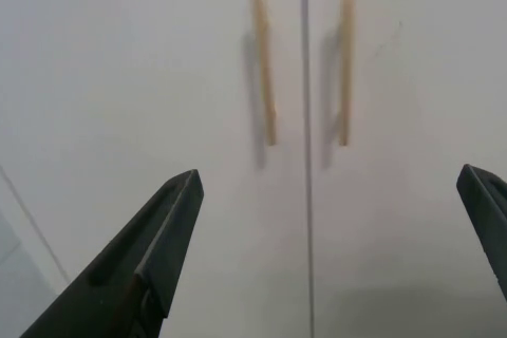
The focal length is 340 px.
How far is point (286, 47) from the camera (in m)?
0.341
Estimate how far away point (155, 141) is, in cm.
40.2
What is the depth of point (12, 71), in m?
0.350
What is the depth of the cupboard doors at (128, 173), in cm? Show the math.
Physical span ≈ 36.8 cm
Edge pixels: (6, 173), (303, 173)
Apparent span = 303 − 6 = 297 px
Distance = focal length × physical span / apparent span = 340 × 36.8 / 297 = 42.1 cm
